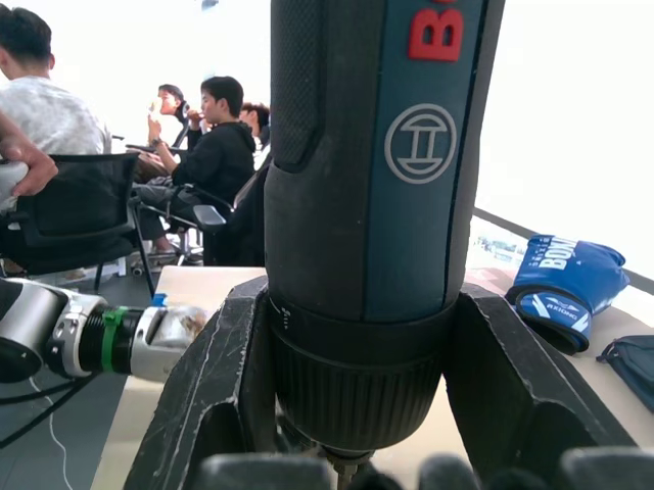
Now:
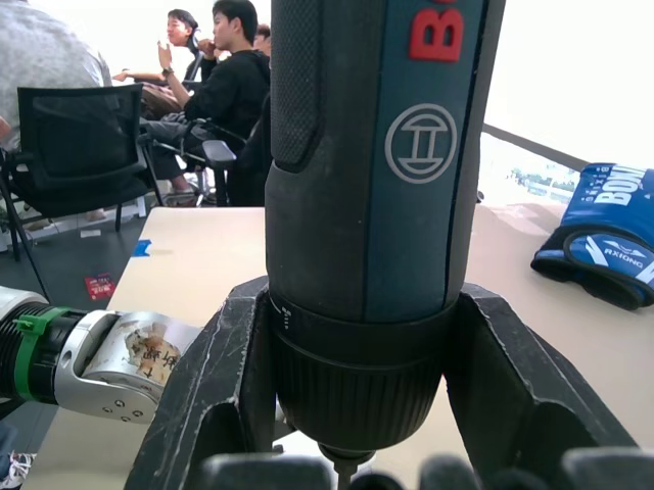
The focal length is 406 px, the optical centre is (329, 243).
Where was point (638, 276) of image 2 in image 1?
[573, 326]
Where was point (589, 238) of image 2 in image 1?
[535, 295]
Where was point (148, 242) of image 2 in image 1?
[164, 295]
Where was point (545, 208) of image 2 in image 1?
[503, 272]
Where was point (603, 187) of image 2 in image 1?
[545, 254]
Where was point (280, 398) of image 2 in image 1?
on the gripper
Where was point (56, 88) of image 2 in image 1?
[59, 154]
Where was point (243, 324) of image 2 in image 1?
on the gripper
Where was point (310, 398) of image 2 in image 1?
on the gripper
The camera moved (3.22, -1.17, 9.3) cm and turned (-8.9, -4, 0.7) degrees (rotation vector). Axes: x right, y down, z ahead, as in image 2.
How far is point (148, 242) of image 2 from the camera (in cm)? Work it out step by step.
Match in image 1: (164, 295)
Lens distortion: small
Without the rotation = (164, 295) rotated by (8.9, 4, -0.7) degrees = (198, 233)
Parallax in x = 198 - 148 = 50 px
Pixels from centre = 198 - 329 = -131 px
Depth = (focal length * move right - pixels from centre * move ahead) / parallax = (406 * 3.22 - (-131) * 9.3) / 50 = (1307.32 - (-1218.3)) / 50 = 2525.62 / 50 = 50.5 cm
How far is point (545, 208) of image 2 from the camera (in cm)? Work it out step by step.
Match in image 1: (503, 272)
Lens distortion: small
Without the rotation = (503, 272) rotated by (8.9, 4, -0.7) degrees = (538, 206)
Parallax in x = 538 - 545 = -7 px, too small to triangulate
Depth ≈ 71.9 cm
